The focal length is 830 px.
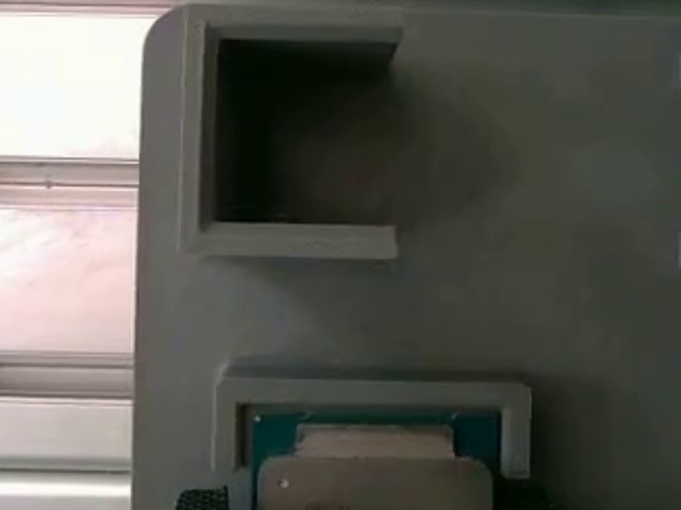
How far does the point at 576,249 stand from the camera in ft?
0.542

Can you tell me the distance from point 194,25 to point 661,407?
11.7 cm

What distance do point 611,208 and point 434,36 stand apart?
4.9cm

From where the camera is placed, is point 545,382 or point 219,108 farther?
point 545,382

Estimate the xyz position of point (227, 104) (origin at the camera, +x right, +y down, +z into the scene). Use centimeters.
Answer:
(-1.9, -2.5, 13.5)

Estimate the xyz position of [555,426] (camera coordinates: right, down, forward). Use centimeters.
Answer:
(4.2, 3.4, 16.7)

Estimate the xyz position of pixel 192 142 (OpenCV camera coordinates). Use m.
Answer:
(-0.022, -0.017, 0.122)

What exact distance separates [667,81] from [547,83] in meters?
0.024

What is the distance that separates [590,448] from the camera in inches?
6.59

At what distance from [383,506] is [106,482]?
0.196ft

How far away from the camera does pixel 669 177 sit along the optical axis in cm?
16.5

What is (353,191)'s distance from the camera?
0.534 feet

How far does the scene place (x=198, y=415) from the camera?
0.163 metres

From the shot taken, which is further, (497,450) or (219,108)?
(497,450)

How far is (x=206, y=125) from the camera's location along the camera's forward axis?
0.123m

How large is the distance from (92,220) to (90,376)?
0.033 meters

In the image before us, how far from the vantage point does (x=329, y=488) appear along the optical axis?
0.493ft

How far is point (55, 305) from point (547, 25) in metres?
0.115

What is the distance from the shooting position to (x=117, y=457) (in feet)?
0.563

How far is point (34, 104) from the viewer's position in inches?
6.56
